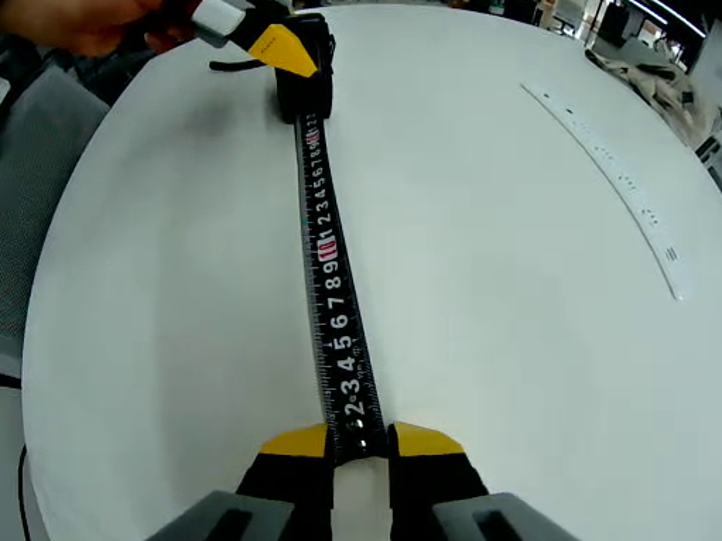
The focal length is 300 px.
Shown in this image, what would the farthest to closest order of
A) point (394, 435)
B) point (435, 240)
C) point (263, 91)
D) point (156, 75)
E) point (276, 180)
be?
point (156, 75), point (263, 91), point (276, 180), point (435, 240), point (394, 435)

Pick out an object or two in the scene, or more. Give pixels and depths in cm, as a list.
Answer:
- blade (327, 260): 15.2 cm

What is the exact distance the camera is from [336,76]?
0.867 ft

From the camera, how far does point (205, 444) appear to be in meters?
0.116

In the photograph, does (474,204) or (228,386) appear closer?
(228,386)

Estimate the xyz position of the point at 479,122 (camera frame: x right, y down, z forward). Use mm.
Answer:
(105, -133, 228)

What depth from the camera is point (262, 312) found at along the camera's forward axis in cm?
14.9

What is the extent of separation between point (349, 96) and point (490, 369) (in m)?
0.247

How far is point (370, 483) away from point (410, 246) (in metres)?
0.126

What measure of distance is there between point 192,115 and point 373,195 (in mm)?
224

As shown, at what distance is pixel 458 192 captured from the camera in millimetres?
187

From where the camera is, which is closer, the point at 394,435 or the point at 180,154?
the point at 394,435

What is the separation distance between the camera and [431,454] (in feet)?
0.258

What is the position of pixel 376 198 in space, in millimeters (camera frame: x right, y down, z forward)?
(10, -45, 183)

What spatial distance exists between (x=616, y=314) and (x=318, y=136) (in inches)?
9.62

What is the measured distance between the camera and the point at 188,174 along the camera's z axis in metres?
0.200

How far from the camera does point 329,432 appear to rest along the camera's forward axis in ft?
0.316

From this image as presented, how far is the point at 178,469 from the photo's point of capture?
0.354ft
